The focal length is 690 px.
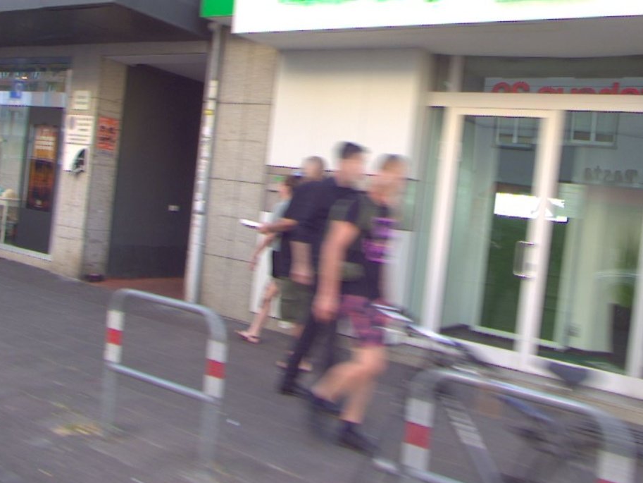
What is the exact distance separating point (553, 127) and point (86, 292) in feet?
19.8

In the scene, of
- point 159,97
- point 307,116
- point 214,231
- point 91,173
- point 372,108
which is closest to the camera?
point 372,108

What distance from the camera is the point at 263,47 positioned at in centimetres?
797

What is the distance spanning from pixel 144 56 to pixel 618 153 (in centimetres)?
597

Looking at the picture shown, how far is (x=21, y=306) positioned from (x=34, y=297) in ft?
2.08

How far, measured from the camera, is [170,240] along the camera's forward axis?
11.0 metres

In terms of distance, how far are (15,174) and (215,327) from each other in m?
5.98

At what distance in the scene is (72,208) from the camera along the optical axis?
989 centimetres

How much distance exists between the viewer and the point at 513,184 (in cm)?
798

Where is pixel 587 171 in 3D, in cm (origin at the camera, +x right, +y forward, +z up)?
(300, 761, 76)

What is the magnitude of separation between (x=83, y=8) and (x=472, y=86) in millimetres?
4366

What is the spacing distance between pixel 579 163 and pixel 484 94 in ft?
4.71

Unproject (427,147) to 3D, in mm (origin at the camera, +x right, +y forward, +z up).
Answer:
(1106, 7115, 936)

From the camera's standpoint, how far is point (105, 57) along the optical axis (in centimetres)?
959

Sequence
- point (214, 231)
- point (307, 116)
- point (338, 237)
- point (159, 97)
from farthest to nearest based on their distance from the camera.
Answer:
1. point (159, 97)
2. point (214, 231)
3. point (307, 116)
4. point (338, 237)

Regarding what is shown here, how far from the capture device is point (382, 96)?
275 inches

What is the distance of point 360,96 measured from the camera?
719cm

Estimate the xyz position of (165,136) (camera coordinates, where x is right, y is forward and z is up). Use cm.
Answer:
(-235, 1066, 153)

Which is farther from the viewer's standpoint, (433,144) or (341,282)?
(433,144)

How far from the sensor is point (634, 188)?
7524mm

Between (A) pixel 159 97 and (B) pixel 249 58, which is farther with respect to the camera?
(A) pixel 159 97

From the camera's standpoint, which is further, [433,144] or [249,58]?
[249,58]

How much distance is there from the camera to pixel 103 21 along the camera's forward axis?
26.4ft
